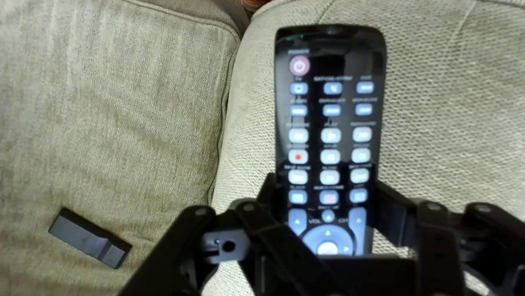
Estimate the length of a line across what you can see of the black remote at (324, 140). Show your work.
Actual size ≈ 4.8 cm
Edges: (275, 140), (379, 140)
Size in pixels = 379 - 275 = 104 px
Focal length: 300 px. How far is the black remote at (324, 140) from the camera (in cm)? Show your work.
Depth = focal length * actual size / size in pixels = 300 * 4.8 / 104 = 13.8 cm
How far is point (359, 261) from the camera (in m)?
0.095
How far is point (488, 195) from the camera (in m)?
0.216
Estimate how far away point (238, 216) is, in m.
0.118
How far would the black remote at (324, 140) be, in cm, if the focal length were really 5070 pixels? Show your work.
Depth = focal length * actual size / size in pixels = 5070 * 4.8 / 104 = 234.0 cm
